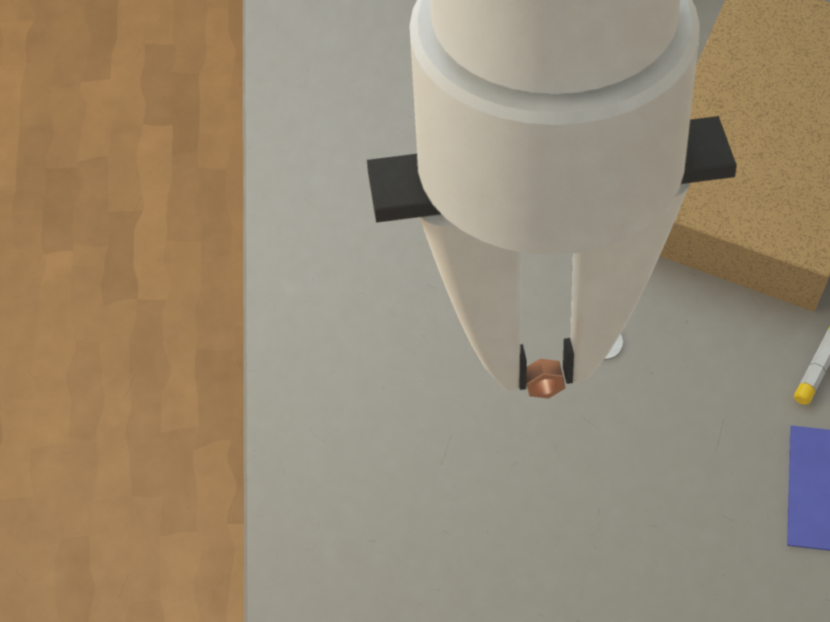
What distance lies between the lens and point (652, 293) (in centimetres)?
95.1

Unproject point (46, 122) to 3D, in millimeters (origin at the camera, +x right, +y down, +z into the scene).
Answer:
(-421, -216, 1899)

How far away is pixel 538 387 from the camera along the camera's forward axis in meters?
0.57

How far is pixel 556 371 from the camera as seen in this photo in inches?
22.18

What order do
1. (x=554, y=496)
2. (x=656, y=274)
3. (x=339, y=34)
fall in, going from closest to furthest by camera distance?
(x=554, y=496) → (x=656, y=274) → (x=339, y=34)

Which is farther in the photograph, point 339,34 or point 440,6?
point 339,34

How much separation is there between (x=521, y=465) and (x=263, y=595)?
15.6 centimetres

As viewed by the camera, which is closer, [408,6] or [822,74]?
[822,74]

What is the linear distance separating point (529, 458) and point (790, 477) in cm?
14.1

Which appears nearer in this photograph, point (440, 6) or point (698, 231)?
point (440, 6)

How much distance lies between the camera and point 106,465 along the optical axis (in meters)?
1.70

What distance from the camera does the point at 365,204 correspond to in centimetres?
98.2

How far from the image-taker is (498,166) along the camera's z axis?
44.0 centimetres

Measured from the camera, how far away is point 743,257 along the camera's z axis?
92.6 centimetres

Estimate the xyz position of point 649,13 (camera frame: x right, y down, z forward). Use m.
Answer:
(0.059, -0.074, 0.414)

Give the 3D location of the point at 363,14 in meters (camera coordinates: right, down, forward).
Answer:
(-0.032, -0.188, 1.048)

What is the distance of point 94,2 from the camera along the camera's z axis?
197.8 cm

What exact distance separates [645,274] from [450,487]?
40.0 cm

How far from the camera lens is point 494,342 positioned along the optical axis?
0.54 m

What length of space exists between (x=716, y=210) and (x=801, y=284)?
6.3 centimetres

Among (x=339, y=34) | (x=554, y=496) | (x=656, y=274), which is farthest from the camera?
(x=339, y=34)

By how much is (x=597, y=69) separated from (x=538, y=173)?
0.112 feet

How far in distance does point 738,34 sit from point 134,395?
0.93 meters
